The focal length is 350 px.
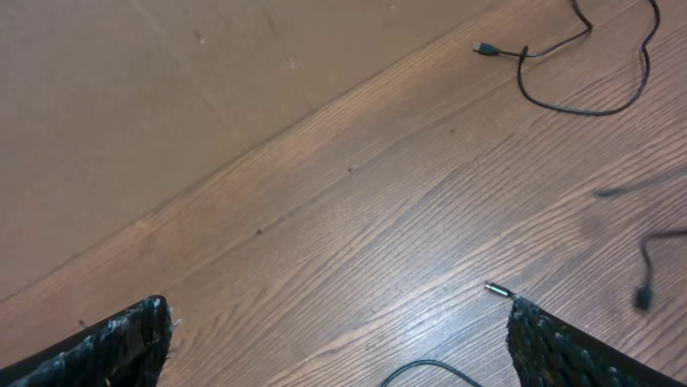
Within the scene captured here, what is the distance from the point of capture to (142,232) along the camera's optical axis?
0.64 m

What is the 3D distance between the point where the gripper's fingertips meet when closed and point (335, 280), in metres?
0.42

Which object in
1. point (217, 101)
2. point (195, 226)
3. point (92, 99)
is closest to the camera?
point (92, 99)

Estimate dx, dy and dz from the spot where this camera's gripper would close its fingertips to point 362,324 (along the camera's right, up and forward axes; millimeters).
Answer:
(24, -142, 378)

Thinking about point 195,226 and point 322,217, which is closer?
point 322,217

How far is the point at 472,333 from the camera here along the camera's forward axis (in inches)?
17.13

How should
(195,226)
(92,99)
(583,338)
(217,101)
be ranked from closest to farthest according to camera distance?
(583,338) → (92,99) → (217,101) → (195,226)

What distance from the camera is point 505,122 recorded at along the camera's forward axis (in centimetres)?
56.0

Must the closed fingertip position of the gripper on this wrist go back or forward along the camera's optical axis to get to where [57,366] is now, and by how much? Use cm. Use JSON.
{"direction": "back", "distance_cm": 3.5}

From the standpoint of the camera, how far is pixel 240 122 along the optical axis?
61.1 cm

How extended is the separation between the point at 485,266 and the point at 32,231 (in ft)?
2.34

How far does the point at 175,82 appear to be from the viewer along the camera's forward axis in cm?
50.6

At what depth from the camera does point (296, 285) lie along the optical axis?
0.52m

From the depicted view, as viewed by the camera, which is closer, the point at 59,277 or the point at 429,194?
the point at 429,194

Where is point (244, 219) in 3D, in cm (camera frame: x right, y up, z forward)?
(-17.2, -4.4, 59.7)

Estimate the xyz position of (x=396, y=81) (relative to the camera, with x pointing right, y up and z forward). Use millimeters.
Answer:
(97, 212, 655)

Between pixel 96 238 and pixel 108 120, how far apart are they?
265 mm

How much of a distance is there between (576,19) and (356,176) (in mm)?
487

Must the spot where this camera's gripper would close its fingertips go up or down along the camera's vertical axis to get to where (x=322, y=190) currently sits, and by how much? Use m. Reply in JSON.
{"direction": "up", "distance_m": 0.039}

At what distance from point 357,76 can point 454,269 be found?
15.46 inches

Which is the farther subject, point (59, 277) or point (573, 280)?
point (59, 277)

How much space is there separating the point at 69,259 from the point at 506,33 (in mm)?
918

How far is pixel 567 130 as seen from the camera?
0.53 meters

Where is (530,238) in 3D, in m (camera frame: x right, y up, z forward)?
(0.251, -0.059, 0.470)

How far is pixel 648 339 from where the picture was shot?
15.35 inches

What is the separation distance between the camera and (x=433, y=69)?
647 millimetres

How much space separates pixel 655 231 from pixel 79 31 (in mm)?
747
